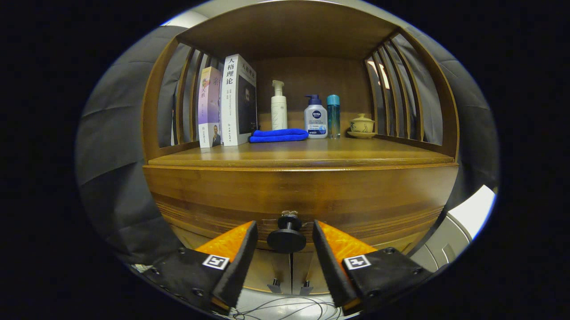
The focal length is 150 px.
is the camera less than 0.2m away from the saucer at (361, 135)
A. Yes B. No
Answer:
B
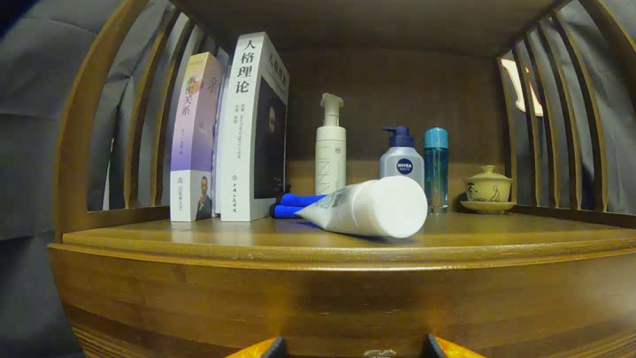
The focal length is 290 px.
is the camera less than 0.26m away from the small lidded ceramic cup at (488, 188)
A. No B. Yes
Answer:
A
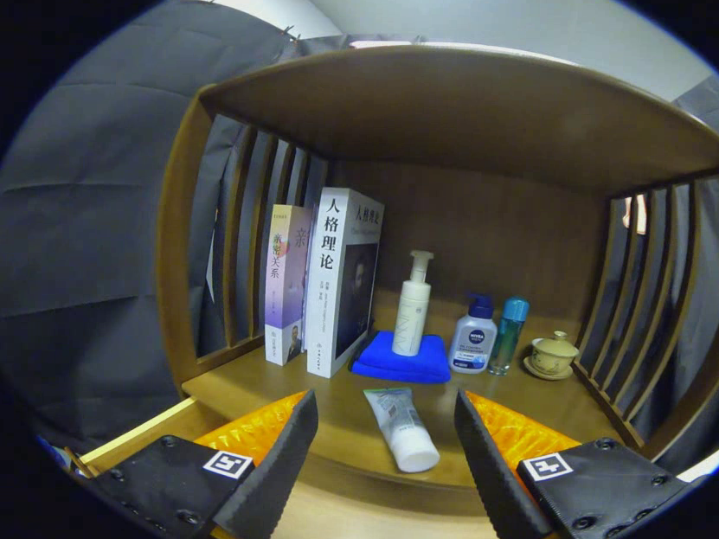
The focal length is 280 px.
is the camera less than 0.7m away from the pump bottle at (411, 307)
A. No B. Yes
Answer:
B
